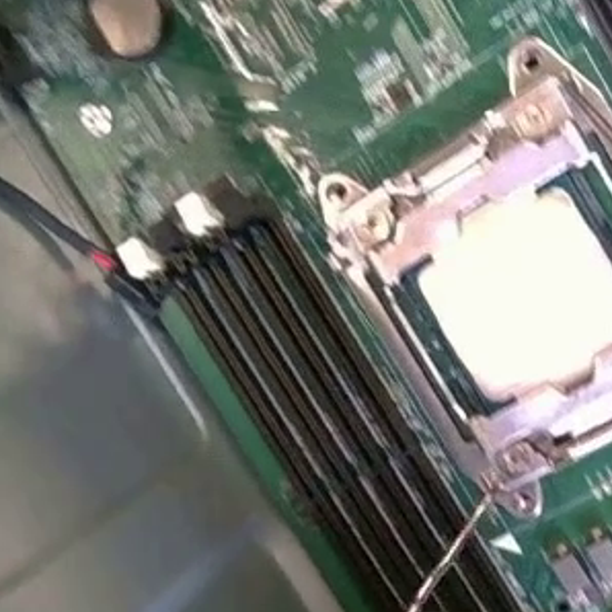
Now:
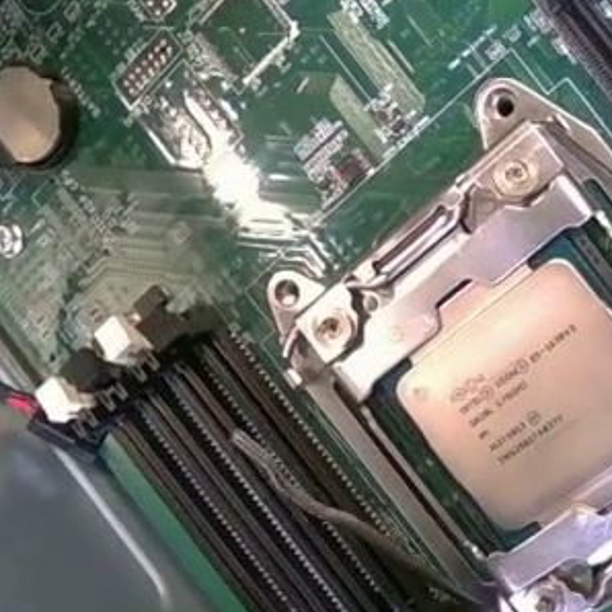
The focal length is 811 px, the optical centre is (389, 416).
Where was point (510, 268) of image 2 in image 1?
[521, 192]
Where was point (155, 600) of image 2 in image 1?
[195, 434]
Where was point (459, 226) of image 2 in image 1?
[484, 154]
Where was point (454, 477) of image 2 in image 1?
[455, 355]
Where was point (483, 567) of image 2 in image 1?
[468, 431]
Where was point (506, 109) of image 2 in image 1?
[531, 64]
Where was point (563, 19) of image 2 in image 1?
[588, 0]
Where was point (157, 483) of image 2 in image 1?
[205, 339]
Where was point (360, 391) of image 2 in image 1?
[388, 278]
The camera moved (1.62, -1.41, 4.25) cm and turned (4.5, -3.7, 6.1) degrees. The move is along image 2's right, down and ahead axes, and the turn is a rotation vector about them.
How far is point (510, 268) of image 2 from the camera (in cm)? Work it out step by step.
Match in image 1: (521, 192)
Lens distortion: small
Without the rotation = (521, 192) rotated by (-4.5, 3.7, -6.1) degrees = (551, 242)
Parallax in x = 551 - 510 = 41 px
Pixels from centre = 551 - 389 = 162 px
Depth = (focal length * move right - pixels from centre * move ahead) / parallax = (811 * 1.62 - 162 * 4.25) / 41 = (1313.82 - 688.5) / 41 = 625.32 / 41 = 15.3 cm
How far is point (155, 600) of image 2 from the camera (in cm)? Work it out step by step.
Match in image 1: (195, 434)
Lens distortion: small
Without the rotation = (195, 434) rotated by (-4.5, 3.7, -6.1) degrees = (255, 515)
Parallax in x = 255 - 155 = 100 px
Pixels from centre = 255 - 389 = -134 px
Depth = (focal length * move right - pixels from centre * move ahead) / parallax = (811 * 1.62 - (-134) * 4.25) / 100 = (1313.82 - (-569.5)) / 100 = 1883.32 / 100 = 18.8 cm
